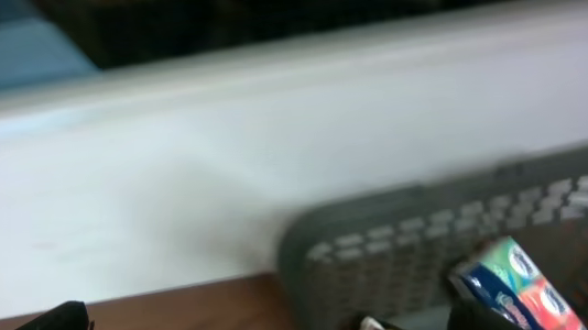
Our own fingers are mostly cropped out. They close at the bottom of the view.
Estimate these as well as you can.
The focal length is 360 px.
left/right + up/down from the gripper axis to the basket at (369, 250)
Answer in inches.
Aligning the claw with the basket at (369, 250) in the end effector's frame takes 6 inches to the right and 6 inches down.

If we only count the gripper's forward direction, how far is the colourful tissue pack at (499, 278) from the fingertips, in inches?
Roughly 10 inches ahead of the tips.

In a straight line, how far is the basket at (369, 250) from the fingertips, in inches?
The gap is 13 inches.

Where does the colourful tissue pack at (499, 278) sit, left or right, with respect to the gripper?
Right, I think.

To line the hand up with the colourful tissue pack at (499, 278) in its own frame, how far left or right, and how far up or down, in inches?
Move 12 inches to the right and 8 inches down.

